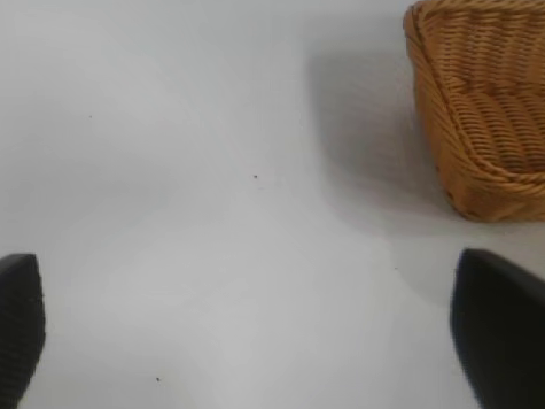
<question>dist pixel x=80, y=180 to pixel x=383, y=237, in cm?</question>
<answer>22.7 cm</answer>
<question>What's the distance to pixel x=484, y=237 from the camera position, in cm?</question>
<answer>44.3 cm</answer>
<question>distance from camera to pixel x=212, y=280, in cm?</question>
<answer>39.8 cm</answer>
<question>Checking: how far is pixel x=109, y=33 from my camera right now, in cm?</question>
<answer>54.2 cm</answer>
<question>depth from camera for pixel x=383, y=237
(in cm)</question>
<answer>43.4 cm</answer>
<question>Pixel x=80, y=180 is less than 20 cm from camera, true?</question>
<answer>No</answer>
